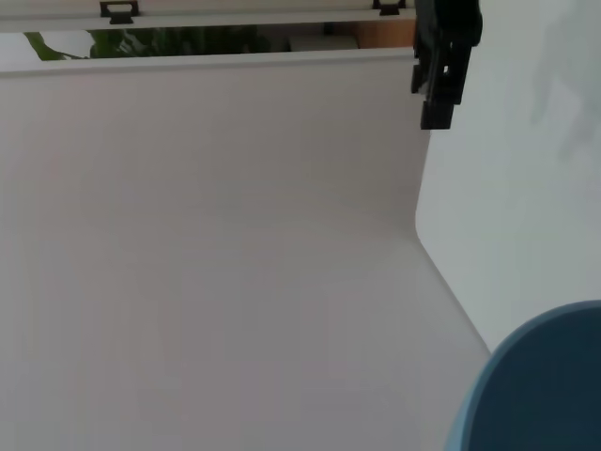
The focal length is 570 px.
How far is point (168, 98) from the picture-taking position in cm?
103.7

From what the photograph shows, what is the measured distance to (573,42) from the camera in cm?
41.7

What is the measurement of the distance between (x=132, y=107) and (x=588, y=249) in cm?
78.9

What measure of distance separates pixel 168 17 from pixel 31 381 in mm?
1585

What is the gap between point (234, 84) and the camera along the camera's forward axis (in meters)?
1.105

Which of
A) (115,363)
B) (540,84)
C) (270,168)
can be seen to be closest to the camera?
(540,84)

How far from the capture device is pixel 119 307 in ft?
2.001

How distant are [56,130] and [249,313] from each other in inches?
20.29

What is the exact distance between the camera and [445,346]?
58.7 centimetres

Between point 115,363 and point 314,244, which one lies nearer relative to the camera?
point 115,363

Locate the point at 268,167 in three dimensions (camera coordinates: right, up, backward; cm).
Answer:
(-3.9, 9.1, -85.9)

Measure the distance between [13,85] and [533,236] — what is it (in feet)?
3.076

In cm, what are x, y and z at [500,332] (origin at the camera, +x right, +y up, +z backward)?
(20.1, -10.2, -56.1)

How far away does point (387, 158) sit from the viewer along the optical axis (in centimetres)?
90.1

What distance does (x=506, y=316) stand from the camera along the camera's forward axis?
21.57 inches

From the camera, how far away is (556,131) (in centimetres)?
44.7

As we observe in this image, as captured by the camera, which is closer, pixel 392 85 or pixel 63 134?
pixel 63 134
